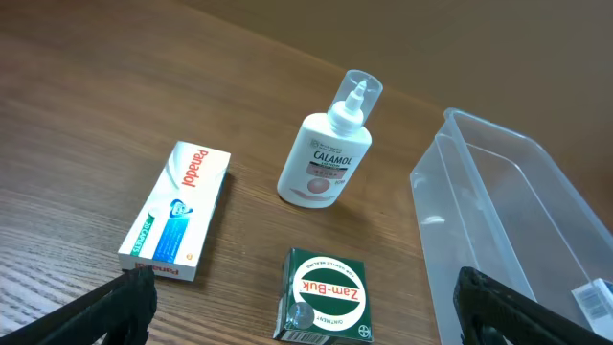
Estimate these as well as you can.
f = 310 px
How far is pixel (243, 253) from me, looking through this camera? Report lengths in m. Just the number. 0.26
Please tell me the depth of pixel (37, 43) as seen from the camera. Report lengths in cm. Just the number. 36
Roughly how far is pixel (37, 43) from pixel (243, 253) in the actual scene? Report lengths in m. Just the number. 0.35
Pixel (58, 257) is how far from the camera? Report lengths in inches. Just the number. 8
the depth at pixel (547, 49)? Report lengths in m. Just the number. 0.51
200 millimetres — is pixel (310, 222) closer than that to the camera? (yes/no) No.
